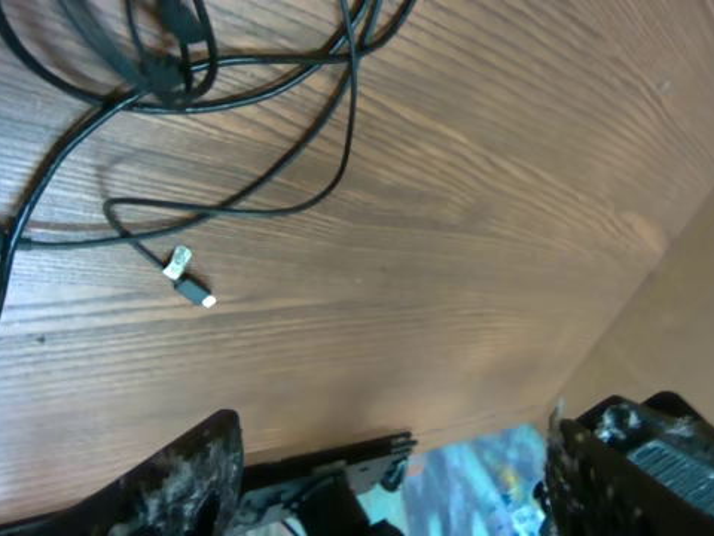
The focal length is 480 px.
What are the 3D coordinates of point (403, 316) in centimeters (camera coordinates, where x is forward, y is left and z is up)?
(47.1, -4.7, -4.7)

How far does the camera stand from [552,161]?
17.69 inches

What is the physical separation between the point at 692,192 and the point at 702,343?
242 mm

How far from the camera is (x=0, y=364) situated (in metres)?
0.290

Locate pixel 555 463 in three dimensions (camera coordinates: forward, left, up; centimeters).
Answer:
(8.8, -3.8, -3.7)

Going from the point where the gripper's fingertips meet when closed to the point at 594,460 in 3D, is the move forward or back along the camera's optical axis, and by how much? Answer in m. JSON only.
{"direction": "back", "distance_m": 0.024}

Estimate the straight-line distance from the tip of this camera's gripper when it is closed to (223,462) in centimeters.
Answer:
3.2

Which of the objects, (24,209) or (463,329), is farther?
(463,329)

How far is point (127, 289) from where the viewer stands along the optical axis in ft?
0.994

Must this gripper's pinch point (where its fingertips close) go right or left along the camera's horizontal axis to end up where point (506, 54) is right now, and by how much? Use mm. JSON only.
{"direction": "right", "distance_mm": 102}

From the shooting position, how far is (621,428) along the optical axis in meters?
0.096

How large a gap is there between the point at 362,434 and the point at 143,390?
0.283 metres

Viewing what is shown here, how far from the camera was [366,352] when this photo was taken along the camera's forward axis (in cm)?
47.3

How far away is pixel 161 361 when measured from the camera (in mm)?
348

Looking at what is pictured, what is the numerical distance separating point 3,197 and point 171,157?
7.7 centimetres

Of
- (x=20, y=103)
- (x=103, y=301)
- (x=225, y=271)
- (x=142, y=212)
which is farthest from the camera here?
(x=225, y=271)

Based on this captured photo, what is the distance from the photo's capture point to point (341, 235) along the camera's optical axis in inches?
14.42

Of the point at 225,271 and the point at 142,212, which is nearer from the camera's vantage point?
the point at 142,212

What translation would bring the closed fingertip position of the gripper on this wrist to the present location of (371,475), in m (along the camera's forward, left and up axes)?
(0.494, -0.010, -0.219)

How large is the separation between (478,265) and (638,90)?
23.7cm

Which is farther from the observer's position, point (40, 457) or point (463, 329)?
point (463, 329)

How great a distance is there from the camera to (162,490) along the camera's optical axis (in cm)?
6.7

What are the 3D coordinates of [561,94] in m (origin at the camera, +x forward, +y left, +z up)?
(0.401, -0.177, 0.150)

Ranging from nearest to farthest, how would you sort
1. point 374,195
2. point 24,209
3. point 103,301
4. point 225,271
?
1. point 24,209
2. point 103,301
3. point 225,271
4. point 374,195

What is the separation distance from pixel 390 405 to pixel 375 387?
0.187 ft

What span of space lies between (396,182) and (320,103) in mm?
92

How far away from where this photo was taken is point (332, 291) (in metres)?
0.396
